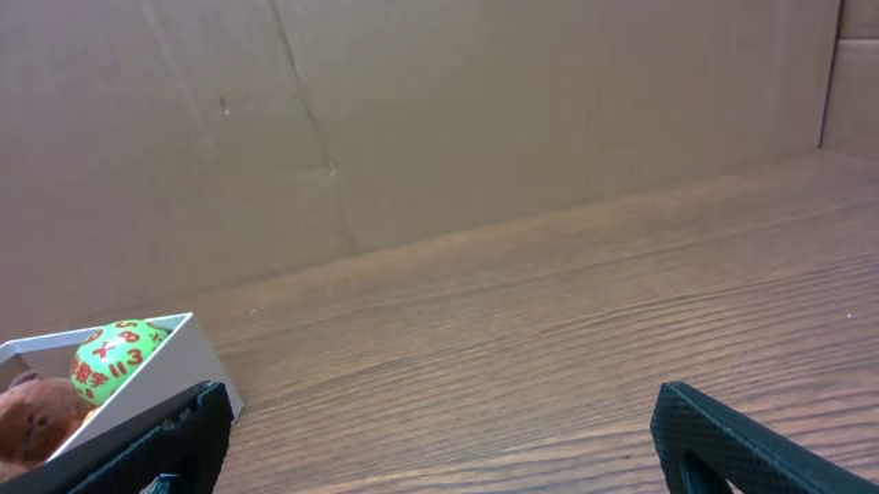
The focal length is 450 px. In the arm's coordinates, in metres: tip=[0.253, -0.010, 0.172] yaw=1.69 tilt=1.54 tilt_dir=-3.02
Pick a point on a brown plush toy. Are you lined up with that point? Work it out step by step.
Brown plush toy: pixel (44, 410)
Going straight down, the gripper lands: below the picture
Error right in the picture ≈ -0.310 m
Error up in the picture ≈ 0.158 m
Picture right, in the arm's axes = (cos(yaw), sin(yaw)) = (cos(1.69), sin(1.69)) = (-0.119, 0.993)
Picture up, in the arm's axes = (-sin(yaw), cos(yaw)) = (-0.993, -0.119)
Move = error right × picture right + error up × picture up = -0.310 × (-0.119, 0.993) + 0.158 × (-0.993, -0.119) = (-0.120, -0.327) m
New position = tip + move = (0.253, -0.010) + (-0.120, -0.327) = (0.133, -0.337) m
Length of the move = √((-0.120)² + (-0.327)²) = 0.348 m
Lined up (within 0.02 m)? 0.348 ≥ 0.02, so no
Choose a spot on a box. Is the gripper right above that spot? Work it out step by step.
Box: pixel (181, 364)
Going straight down, the gripper lands: below the picture
Error right in the picture ≈ -0.225 m
Error up in the picture ≈ 0.191 m
Picture right, in the arm's axes = (cos(yaw), sin(yaw)) = (cos(1.69), sin(1.69)) = (-0.119, 0.993)
Picture up, in the arm's axes = (-sin(yaw), cos(yaw)) = (-0.993, -0.119)
Move = error right × picture right + error up × picture up = -0.225 × (-0.119, 0.993) + 0.191 × (-0.993, -0.119) = (-0.163, -0.246) m
New position = tip + move = (0.253, -0.010) + (-0.163, -0.246) = (0.090, -0.256) m
Length of the move = √((-0.163)² + (-0.246)²) = 0.295 m
Lined up (within 0.02 m)? 0.295 ≥ 0.02, so no
